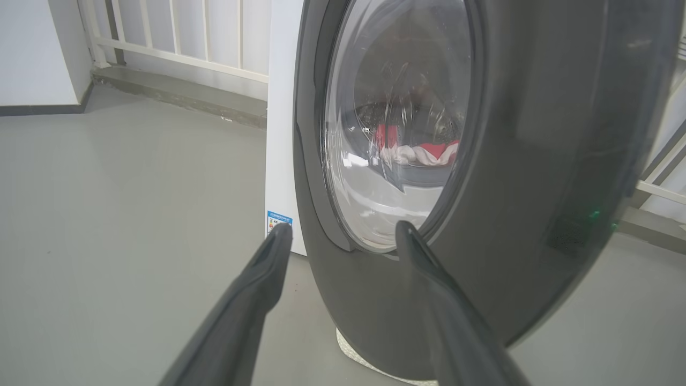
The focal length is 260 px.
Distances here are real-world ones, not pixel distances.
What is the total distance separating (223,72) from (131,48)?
1.734 ft

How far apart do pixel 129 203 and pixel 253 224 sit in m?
0.387

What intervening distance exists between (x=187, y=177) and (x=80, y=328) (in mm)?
585

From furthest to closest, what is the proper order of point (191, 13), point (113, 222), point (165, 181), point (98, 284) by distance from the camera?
point (191, 13), point (165, 181), point (113, 222), point (98, 284)

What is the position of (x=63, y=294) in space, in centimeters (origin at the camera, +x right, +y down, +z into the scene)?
(-59.7, 18.2, 52.1)

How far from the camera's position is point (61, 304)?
504 mm

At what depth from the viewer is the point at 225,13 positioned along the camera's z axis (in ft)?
3.877

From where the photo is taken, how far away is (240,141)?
124.9 cm

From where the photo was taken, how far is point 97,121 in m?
1.166

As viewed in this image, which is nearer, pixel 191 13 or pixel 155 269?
pixel 155 269

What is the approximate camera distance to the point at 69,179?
81.5 centimetres

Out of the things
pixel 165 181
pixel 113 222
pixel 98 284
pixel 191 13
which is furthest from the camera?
pixel 191 13

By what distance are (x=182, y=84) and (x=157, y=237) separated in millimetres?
1183

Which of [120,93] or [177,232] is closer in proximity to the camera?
[177,232]

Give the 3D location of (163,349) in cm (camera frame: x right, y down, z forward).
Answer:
(-34.4, 27.0, 48.2)

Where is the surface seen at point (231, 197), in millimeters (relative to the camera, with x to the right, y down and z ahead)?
(-386, -35, 893)

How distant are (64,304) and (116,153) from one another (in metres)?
0.710

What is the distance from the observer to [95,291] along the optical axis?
0.540m

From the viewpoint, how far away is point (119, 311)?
0.520 meters

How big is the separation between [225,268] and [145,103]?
1.355 m

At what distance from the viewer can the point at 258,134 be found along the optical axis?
1351mm

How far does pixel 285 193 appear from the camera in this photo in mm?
605

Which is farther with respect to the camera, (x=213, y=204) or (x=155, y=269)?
(x=213, y=204)
